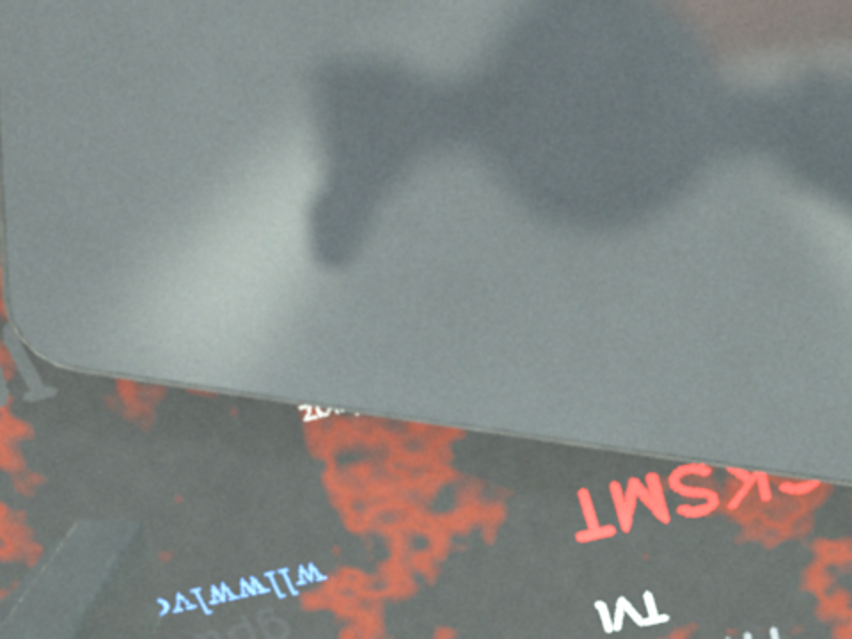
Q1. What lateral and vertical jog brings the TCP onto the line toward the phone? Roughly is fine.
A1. 10 mm left; 20 mm up

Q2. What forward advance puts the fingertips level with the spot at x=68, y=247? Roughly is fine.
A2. about 50 mm

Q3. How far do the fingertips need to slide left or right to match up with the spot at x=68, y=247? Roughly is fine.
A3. 82 mm left

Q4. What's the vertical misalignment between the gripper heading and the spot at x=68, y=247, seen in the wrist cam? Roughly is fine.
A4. 16 mm up

